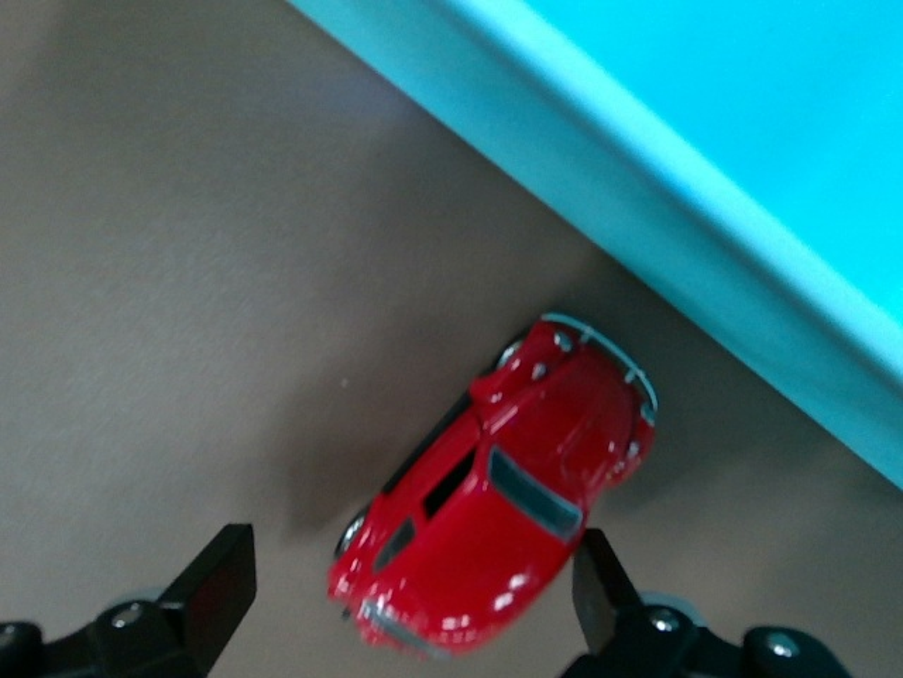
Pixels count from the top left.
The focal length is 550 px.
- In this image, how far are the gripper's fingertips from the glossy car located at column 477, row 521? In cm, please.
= 4.1
